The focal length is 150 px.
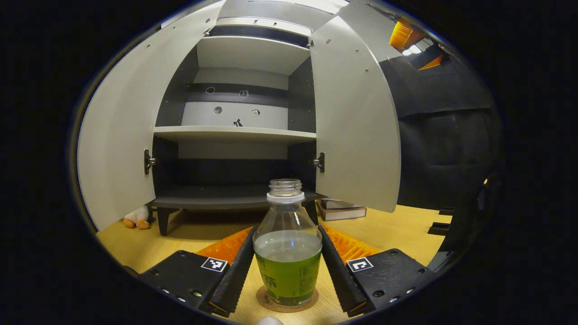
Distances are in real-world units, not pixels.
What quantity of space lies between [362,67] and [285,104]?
509 mm

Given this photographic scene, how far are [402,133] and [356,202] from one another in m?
0.97

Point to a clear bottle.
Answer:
(287,253)

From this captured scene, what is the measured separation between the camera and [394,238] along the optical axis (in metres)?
0.31

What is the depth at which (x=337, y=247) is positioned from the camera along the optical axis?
0.10 metres

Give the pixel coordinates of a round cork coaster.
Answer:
(266, 301)

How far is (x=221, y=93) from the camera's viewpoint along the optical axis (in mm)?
555

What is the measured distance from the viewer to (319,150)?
1.484 ft

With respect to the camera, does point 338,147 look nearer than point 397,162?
No

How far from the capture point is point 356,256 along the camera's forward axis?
79 mm

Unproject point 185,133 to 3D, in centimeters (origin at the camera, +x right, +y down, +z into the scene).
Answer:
(-28.6, -9.7, 30.7)

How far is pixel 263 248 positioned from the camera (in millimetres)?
99

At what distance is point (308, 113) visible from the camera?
528 millimetres

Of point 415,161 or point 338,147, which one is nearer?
point 338,147

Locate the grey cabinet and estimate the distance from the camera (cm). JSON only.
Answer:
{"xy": [235, 133], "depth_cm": 35.8}

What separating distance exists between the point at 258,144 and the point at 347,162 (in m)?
0.42

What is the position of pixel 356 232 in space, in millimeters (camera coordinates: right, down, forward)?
(211, 249, 397)

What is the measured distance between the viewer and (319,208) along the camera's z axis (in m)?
0.60

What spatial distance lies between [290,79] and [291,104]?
19.7 cm

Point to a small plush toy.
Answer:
[137,217]

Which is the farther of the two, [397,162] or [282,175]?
[282,175]
